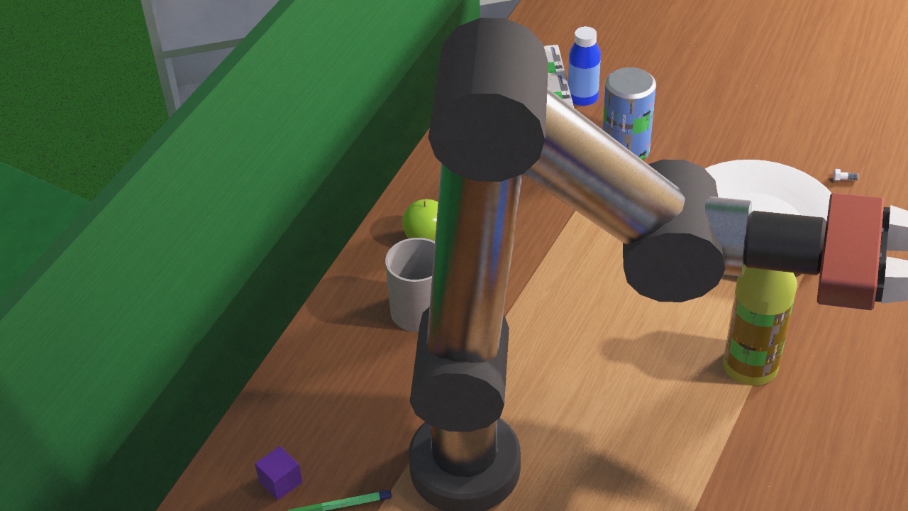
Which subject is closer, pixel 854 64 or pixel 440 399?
pixel 440 399

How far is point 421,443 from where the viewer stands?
1.43 metres

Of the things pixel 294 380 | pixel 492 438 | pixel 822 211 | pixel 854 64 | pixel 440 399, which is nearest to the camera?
pixel 440 399

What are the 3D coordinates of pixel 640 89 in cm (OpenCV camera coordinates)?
(24.4, -21.7, 171.3)

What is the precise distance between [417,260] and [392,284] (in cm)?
6.5

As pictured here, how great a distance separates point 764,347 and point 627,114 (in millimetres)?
406

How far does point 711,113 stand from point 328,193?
0.60 metres

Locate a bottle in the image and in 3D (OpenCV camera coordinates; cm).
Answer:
(758, 325), at (33.5, 7.7, 144.0)

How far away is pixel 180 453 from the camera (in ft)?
6.01

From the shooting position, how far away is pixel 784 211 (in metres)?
1.71

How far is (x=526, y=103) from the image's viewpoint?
1016 mm

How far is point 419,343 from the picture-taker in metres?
1.31

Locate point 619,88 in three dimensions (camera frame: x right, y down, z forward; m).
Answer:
(0.217, -0.219, 1.715)

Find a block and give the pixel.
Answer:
(279,473)

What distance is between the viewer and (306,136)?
192.4 cm

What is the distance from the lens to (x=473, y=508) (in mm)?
1391

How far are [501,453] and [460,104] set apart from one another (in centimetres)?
51.8

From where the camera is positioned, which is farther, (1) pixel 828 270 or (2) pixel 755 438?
(2) pixel 755 438

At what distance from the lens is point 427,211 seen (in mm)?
1659
